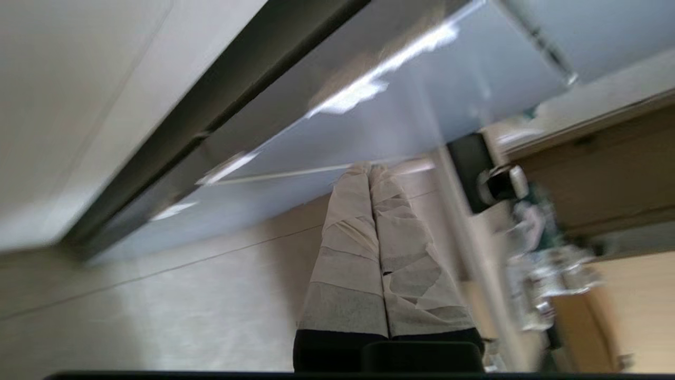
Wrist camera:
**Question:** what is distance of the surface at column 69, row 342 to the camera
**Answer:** 90.3 centimeters

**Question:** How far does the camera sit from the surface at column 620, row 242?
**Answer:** 224.4 centimeters

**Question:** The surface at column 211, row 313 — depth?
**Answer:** 118.2 centimeters

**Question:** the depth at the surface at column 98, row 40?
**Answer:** 26.2 centimeters

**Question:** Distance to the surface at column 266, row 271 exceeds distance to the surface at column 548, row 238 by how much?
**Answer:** 31.6 centimeters

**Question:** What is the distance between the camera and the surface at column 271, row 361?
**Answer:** 127.7 centimeters

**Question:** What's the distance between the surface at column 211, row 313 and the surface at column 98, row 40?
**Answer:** 109.3 centimeters

